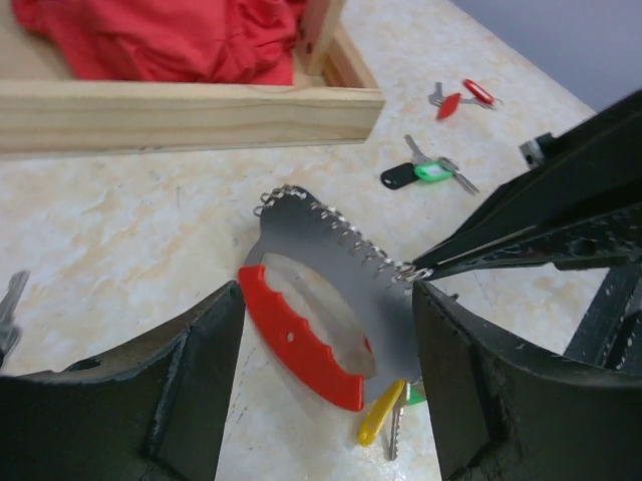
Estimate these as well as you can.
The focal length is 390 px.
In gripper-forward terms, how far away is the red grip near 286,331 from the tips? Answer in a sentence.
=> Looking down the gripper's axis, the fingertips are behind the red grip near 286,331 by 3.0 centimeters.
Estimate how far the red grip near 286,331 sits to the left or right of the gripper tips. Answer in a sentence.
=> The lateral offset of the red grip near 286,331 from the gripper fingertips is 2.5 centimeters to the left.
